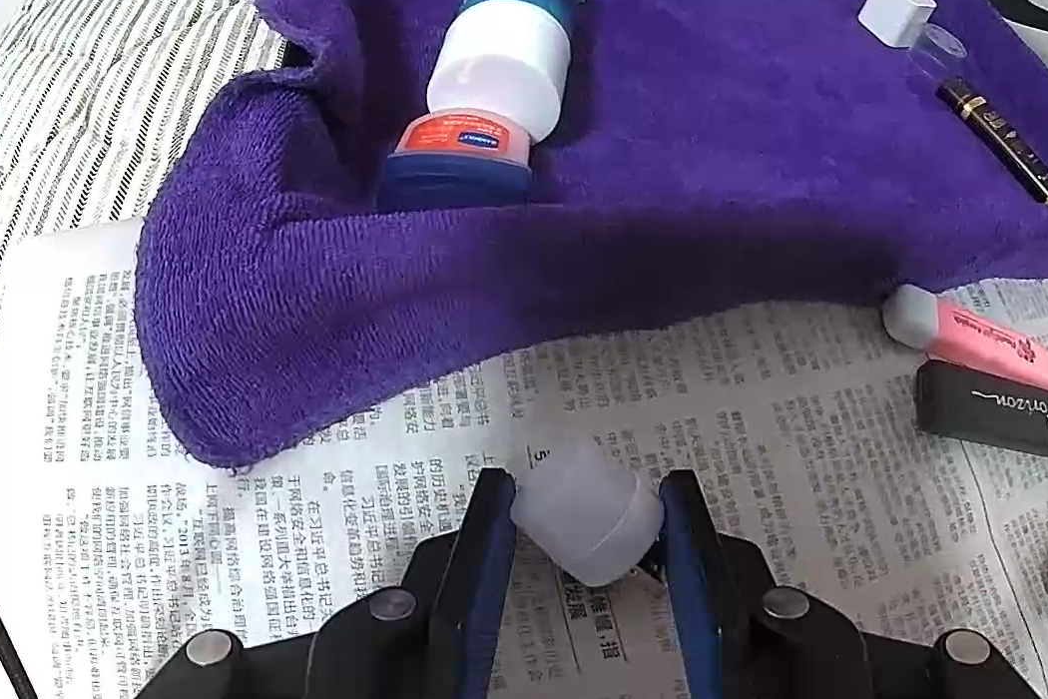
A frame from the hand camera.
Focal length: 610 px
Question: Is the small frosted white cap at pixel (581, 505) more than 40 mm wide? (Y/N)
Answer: N

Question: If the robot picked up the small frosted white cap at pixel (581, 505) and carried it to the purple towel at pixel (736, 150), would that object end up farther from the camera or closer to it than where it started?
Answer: farther

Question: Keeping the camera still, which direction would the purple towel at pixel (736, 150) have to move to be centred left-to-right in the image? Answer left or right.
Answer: left

